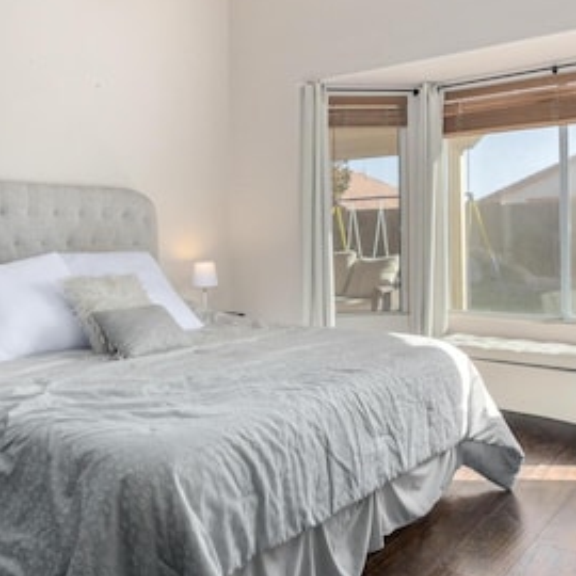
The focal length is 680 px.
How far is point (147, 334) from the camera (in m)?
2.631
